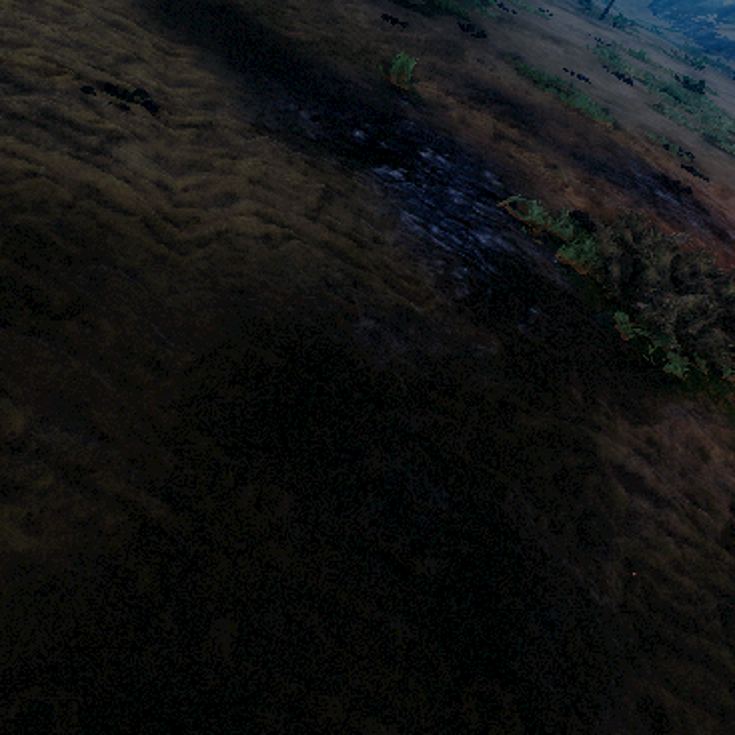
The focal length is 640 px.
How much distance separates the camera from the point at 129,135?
12.1 feet

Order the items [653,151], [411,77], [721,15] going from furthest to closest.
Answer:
[721,15], [653,151], [411,77]

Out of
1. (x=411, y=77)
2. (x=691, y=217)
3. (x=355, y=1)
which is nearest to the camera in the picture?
(x=411, y=77)

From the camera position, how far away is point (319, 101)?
573 cm

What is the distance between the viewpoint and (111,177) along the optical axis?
3252mm

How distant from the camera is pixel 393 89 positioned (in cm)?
702

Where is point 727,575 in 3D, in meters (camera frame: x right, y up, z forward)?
(1.68, -0.97, 3.39)

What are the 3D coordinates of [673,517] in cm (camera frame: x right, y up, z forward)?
(149, -72, 348)

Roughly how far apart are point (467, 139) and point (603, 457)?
4.34m

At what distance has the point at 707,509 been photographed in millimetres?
3698

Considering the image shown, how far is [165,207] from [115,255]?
55 centimetres

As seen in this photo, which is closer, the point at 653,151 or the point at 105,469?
the point at 105,469

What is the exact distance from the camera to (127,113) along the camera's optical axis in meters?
3.89

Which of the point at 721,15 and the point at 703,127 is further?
the point at 721,15

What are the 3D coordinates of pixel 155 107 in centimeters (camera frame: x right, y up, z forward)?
(-144, 177, 407)

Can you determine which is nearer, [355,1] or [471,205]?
[471,205]

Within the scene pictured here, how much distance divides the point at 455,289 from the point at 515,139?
429 cm

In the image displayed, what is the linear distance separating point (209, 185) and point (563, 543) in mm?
2665

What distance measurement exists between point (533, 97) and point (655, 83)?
10.2 m

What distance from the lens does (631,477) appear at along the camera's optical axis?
3.59 meters

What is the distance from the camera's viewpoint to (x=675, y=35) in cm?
4546

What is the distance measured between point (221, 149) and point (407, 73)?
12.7 feet

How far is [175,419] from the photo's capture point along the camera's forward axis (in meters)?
2.42
